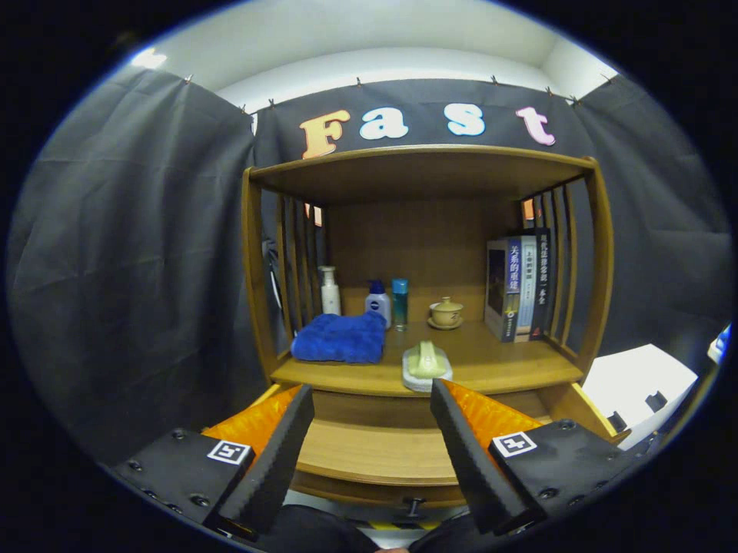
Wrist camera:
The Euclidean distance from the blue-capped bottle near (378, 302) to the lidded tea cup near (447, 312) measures seventeen centimetres.
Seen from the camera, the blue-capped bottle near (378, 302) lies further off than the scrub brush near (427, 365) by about twenty-eight centimetres.
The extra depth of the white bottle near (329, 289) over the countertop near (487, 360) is twenty-three centimetres.
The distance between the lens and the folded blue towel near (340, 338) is forty-four centimetres.
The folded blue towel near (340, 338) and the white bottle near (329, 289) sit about twenty-one centimetres from each other.
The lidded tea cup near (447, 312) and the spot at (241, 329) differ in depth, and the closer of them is the lidded tea cup near (447, 312).
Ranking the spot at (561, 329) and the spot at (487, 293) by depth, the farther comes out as the spot at (487, 293).
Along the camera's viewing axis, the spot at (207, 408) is sixty-seven centimetres out.
